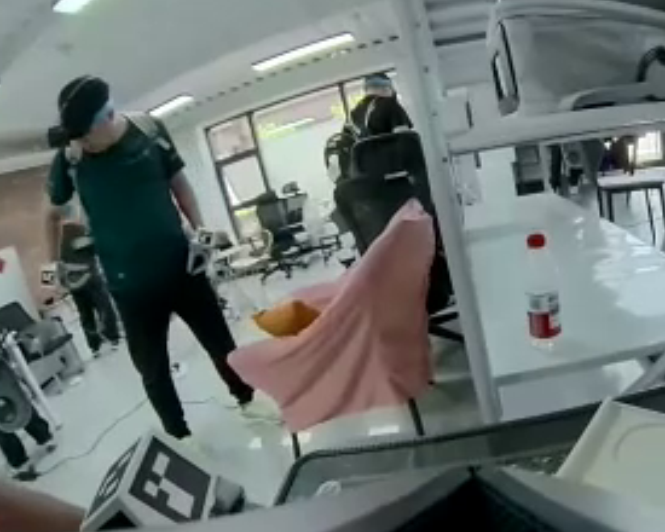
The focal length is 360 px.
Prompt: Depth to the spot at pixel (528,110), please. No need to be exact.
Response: 48cm

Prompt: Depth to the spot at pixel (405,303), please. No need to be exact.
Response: 112cm

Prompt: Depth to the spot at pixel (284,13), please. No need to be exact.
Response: 355cm

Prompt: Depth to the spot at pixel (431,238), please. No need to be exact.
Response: 115cm

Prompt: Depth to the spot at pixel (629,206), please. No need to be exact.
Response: 191cm

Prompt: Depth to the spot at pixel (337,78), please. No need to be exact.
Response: 464cm

